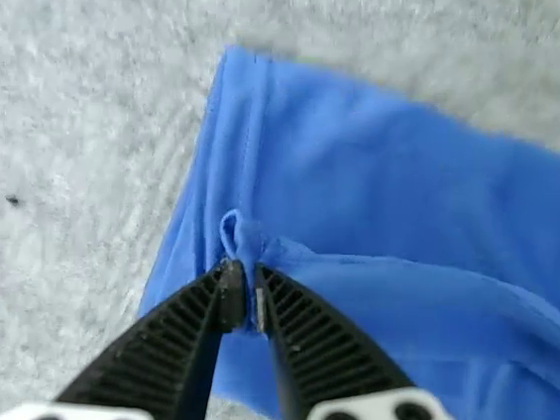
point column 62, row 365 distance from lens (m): 0.216
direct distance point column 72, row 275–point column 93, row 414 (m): 0.149
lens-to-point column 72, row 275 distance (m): 0.206
